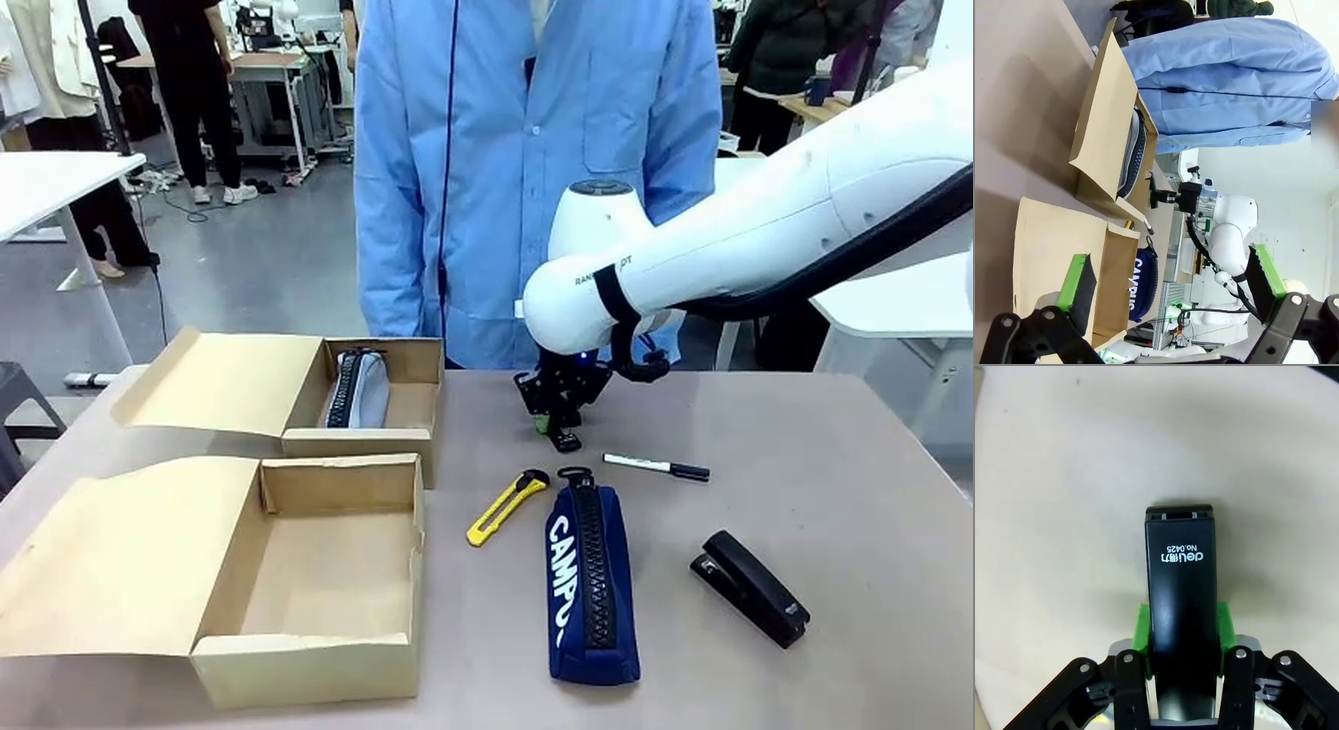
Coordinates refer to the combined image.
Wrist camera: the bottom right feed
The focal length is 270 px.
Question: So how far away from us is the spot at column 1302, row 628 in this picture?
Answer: 15.8 cm

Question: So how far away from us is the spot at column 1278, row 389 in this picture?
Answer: 11.9 cm

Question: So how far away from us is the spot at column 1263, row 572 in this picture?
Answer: 15.0 cm

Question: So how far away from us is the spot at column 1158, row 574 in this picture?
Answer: 11.2 cm

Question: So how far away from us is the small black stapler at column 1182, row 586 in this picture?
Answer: 11.2 cm

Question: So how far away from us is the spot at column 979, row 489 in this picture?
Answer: 15.4 cm

